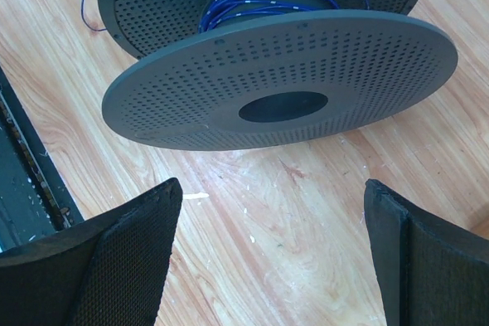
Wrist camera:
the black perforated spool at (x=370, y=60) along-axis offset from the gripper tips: 5 cm
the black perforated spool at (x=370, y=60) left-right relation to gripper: right
